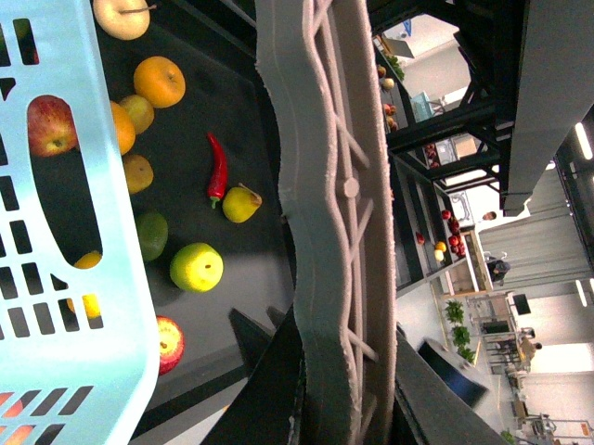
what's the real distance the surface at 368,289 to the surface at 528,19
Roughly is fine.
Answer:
~0.41 m
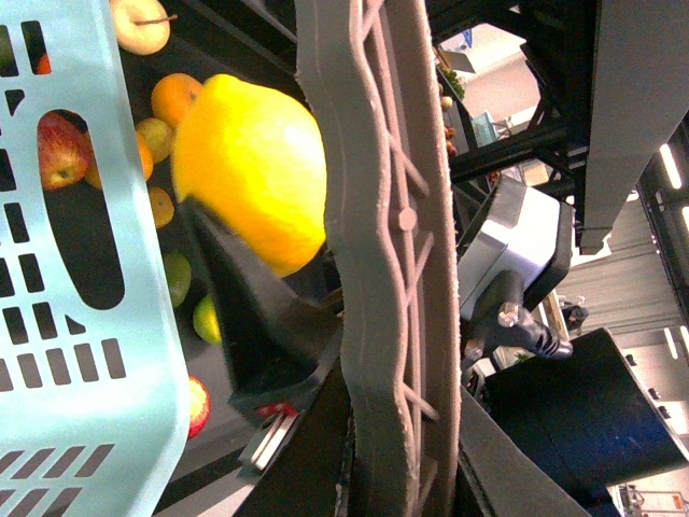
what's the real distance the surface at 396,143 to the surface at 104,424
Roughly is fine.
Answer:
~0.25 m
